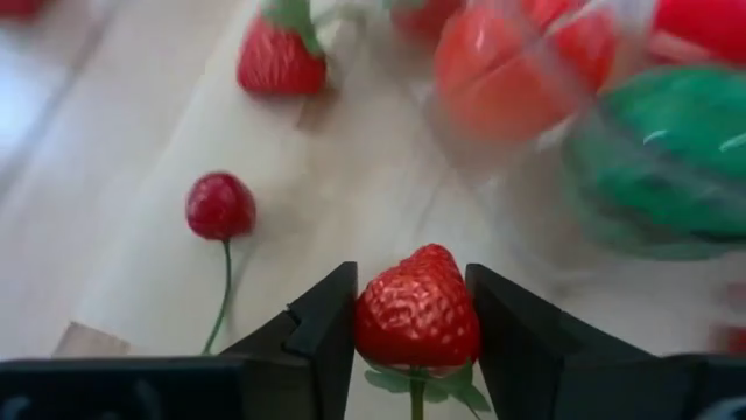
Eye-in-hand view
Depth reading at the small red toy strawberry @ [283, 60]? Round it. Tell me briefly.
Around 5 inches.

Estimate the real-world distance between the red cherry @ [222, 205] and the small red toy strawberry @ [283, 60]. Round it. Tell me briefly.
Estimated: 2 inches.

